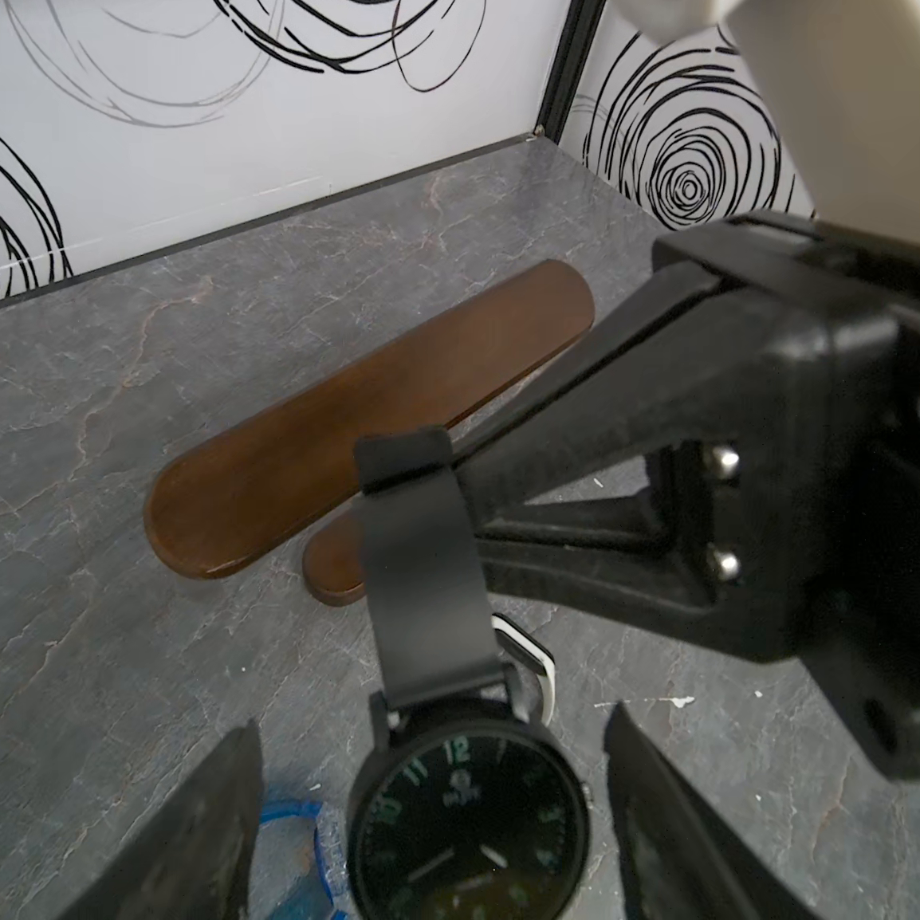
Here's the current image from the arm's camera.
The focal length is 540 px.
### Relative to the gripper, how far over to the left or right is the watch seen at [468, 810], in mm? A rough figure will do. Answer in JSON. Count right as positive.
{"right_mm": 6}

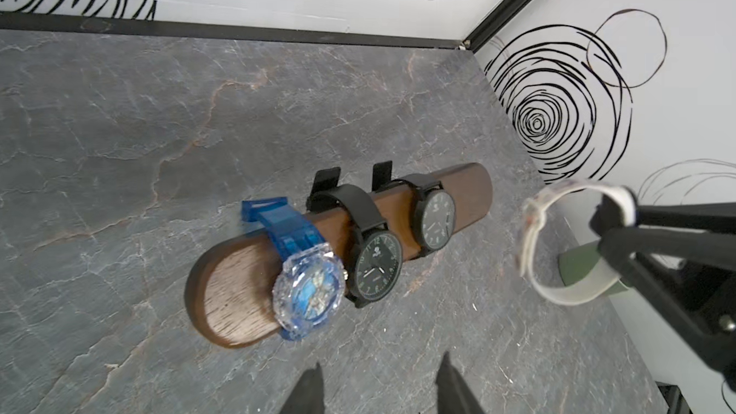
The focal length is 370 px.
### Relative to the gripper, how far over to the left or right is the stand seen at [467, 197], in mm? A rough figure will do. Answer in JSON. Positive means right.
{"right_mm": 71}

